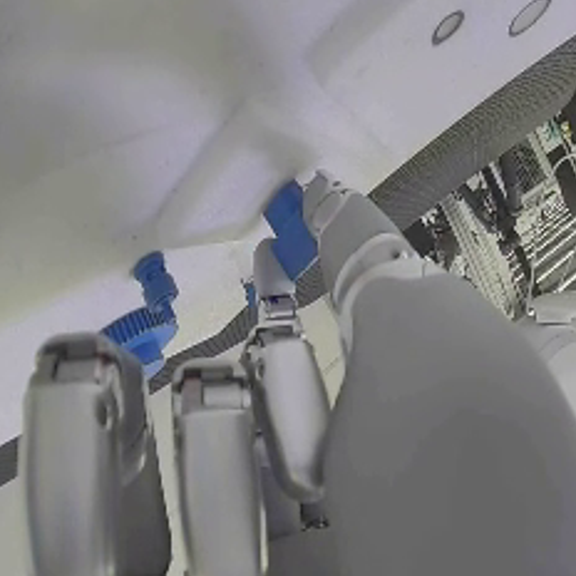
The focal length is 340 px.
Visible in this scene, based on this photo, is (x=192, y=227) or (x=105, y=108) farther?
(x=192, y=227)

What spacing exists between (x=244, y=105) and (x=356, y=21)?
0.036 meters

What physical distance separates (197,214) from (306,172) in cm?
5.1

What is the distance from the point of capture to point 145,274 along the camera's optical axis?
0.430ft

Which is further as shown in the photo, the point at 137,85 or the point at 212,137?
the point at 212,137

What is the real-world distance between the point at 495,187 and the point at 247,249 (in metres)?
0.671

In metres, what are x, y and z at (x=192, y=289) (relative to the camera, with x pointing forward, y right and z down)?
(0.192, -0.055, 0.000)

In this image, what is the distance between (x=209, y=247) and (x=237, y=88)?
83mm

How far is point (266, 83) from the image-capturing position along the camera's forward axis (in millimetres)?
89

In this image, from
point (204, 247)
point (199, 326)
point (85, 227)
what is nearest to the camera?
point (85, 227)

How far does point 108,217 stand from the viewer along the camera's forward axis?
95mm

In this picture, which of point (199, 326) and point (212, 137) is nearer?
point (212, 137)

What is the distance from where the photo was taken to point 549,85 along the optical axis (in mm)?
255

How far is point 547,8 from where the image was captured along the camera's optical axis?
97 mm

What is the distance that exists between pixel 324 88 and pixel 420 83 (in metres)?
0.050

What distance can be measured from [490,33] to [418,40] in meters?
0.042

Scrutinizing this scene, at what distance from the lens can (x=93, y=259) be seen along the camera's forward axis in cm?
10.7

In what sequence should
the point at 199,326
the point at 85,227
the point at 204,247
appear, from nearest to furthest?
the point at 85,227 < the point at 204,247 < the point at 199,326

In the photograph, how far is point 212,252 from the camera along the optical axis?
166 mm

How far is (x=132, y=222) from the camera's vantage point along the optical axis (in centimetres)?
10.6

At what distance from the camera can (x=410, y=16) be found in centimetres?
7.9

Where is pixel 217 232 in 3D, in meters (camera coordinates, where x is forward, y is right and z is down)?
(0.151, -0.032, -0.020)

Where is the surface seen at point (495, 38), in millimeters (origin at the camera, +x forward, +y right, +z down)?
(107, 80, -86)
